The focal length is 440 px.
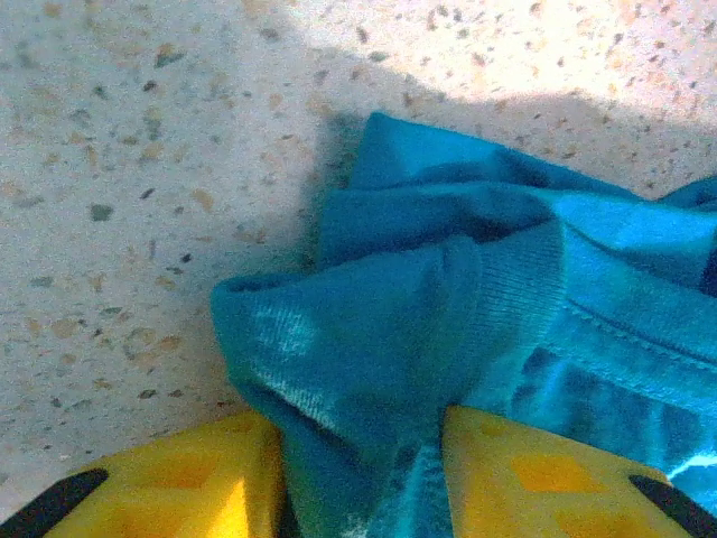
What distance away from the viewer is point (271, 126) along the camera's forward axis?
7.2 centimetres

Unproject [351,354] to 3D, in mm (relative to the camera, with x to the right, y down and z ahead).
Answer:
(-1, 15, 75)

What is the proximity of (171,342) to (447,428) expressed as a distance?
53mm

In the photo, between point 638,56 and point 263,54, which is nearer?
point 263,54

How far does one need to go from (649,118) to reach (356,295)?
0.09m

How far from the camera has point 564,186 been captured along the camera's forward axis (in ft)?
0.31

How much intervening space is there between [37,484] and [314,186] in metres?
0.07

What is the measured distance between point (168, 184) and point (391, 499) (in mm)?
69

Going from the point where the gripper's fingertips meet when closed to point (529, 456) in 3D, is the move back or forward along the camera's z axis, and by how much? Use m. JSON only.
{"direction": "back", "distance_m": 0.025}

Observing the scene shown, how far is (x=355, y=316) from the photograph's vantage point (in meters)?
0.07

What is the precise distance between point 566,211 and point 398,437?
5.6 cm

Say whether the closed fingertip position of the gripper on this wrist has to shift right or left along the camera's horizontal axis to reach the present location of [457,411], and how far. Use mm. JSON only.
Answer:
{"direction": "right", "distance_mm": 18}

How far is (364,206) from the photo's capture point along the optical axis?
0.08 meters

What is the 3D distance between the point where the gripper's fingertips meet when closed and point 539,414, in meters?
0.04

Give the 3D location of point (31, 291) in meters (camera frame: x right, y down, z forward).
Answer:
(-0.049, 0.004, 0.065)

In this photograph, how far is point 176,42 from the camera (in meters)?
0.06

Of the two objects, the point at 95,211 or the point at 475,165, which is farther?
the point at 475,165

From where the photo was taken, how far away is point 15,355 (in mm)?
67

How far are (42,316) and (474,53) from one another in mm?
88

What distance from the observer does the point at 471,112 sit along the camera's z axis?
8.8cm

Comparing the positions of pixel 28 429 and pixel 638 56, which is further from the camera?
pixel 638 56

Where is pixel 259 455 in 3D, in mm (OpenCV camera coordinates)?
(-16, 31, 71)

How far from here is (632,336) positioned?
0.10 metres

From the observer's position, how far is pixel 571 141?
102 mm

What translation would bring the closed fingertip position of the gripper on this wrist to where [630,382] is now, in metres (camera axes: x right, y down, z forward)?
(0.064, -0.007, 0.010)
